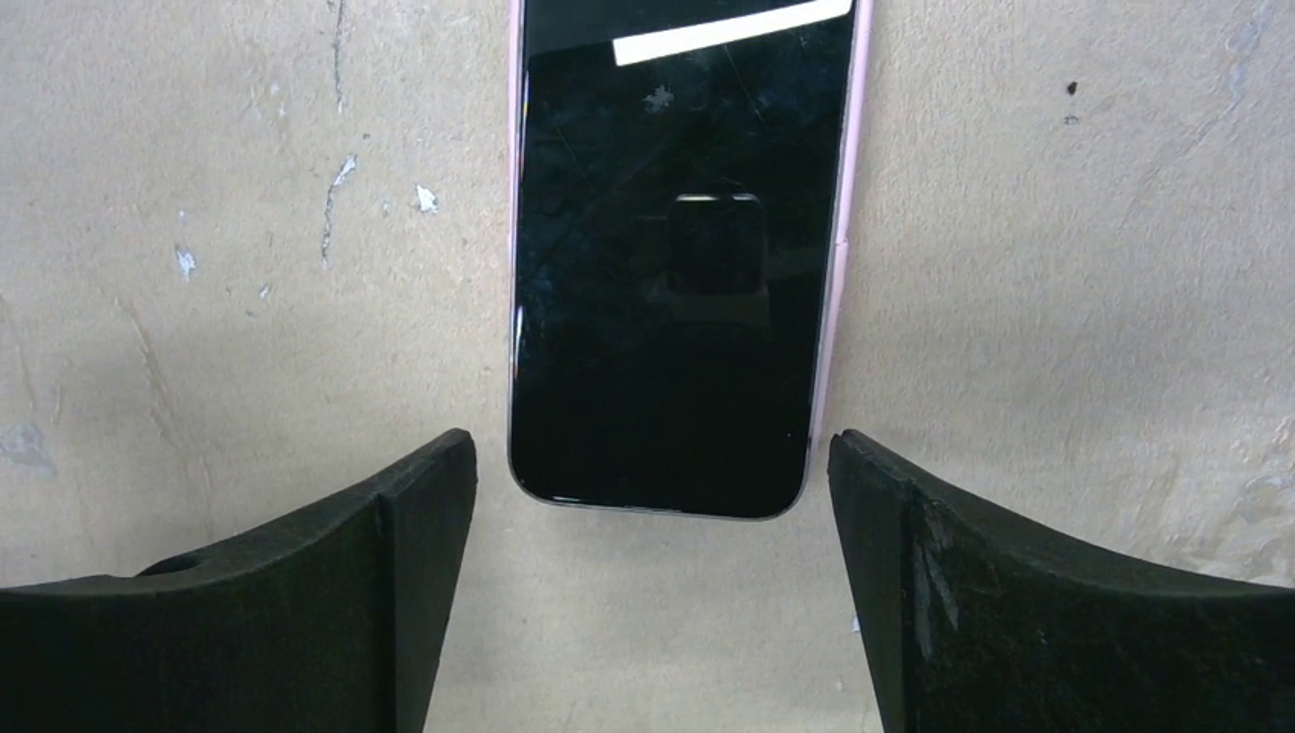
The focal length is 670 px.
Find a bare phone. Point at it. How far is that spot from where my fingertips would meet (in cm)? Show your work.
Where the fingertips would meet: at (652, 445), depth ≈ 15.0 cm
Bare phone: at (689, 98), depth ≈ 14.1 cm
Ahead = object depth - fingertip depth = 14.1 - 15.0 = -0.9 cm
Right of the fingertips ≈ 0.8 cm
Down from the fingertips ≈ -7.5 cm
Straight-line distance = √(ahead² + right² + down²) = √((-0.9)² + 0.8² + (-7.5)²) = 7.6 cm
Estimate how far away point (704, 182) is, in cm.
14.5
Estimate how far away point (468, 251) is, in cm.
16.9
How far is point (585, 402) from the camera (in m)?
0.159
